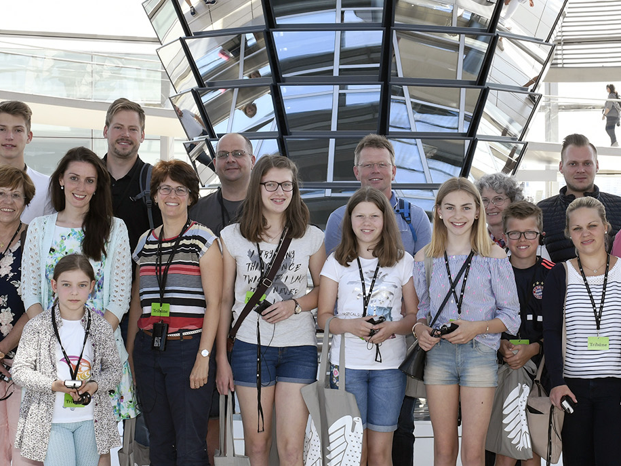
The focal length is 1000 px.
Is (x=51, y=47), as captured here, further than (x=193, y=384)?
Yes

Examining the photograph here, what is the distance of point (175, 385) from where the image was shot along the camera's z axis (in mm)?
4658

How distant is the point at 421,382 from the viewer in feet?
16.1

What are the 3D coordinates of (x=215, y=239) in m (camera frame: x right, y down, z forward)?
(-0.44, 0.03, 4.79)

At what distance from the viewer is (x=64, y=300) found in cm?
456

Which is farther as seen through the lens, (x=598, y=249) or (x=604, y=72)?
(x=604, y=72)

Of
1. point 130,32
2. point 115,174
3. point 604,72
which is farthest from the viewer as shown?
point 130,32

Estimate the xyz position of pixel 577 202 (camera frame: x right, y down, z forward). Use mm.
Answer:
(1244, -142, 4566)

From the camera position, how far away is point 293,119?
829 cm

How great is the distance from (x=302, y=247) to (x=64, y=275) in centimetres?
110

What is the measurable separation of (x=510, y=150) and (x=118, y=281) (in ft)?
16.1

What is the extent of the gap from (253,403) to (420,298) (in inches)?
36.7

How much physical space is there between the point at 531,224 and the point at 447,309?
0.68m

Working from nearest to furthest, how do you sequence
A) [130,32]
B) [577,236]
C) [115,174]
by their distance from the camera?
[577,236]
[115,174]
[130,32]

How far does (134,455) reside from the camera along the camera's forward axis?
509 centimetres

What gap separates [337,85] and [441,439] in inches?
162

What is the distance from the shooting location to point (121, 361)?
4668 millimetres

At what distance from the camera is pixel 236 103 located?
8.55 meters

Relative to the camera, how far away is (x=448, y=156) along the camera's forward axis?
8.38m

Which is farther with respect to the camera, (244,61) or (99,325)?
(244,61)

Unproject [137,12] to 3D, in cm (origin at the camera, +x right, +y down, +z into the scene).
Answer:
(-475, -610, 2827)

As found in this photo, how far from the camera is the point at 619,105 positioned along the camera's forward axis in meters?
21.1

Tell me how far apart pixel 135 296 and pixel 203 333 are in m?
0.49
